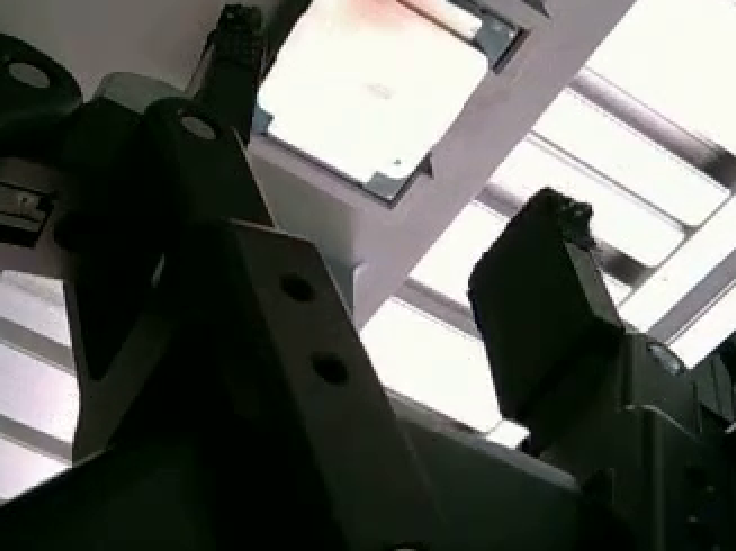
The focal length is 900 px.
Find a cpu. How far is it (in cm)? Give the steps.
Position in the image: (370, 77)
Edge pixels: (287, 39), (442, 134)
Size in pixels = √((442 − 287)² + (134 − 39)²) = 182 px
True size ≈ 4.3 cm
Depth = focal length × true size / size in pixels = 900 × 4.3 / 182 = 21.3 cm
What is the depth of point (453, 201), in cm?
23.7
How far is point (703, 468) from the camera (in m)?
0.10
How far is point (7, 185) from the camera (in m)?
0.10
